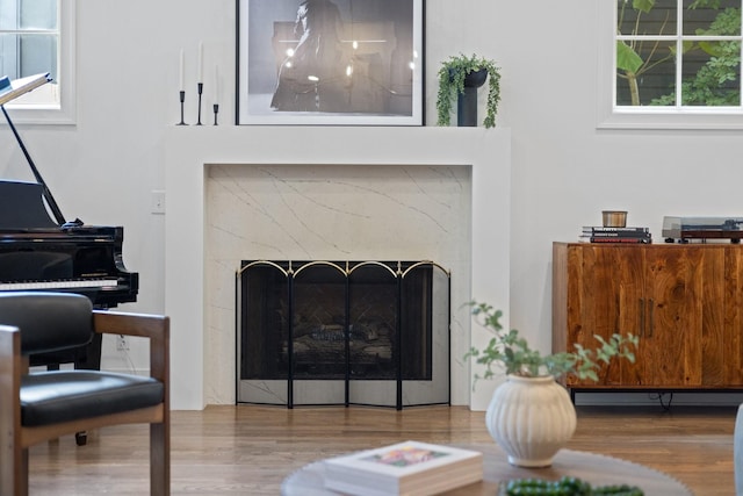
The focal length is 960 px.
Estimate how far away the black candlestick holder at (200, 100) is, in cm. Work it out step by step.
Edges: (200, 81), (199, 125)
Physical size ≈ 23.4 cm
Size in the image = √((200 - 199)² + (125 - 81)²) = 44 px
Depth = focal length · physical size / size in the image = 960 · 23.4 / 44 = 510.5 cm
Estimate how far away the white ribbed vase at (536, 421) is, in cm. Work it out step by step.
Edges: (531, 377), (531, 468)
Physical size ≈ 20.9 cm
Size in the image = 468 - 377 = 91 px
Depth = focal length · physical size / size in the image = 960 · 20.9 / 91 = 220.5 cm
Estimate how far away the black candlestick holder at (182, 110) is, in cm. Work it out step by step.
Edges: (182, 89), (181, 125)
Physical size ≈ 19.1 cm
Size in the image = √((182 - 181)² + (125 - 89)²) = 36 px
Depth = focal length · physical size / size in the image = 960 · 19.1 / 36 = 509.3 cm
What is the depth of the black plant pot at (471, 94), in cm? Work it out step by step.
Edges: (475, 70), (463, 126)
Physical size ≈ 30.4 cm
Size in the image = √((475 - 463)² + (126 - 70)²) = 57 px
Depth = focal length · physical size / size in the image = 960 · 30.4 / 57 = 512.0 cm
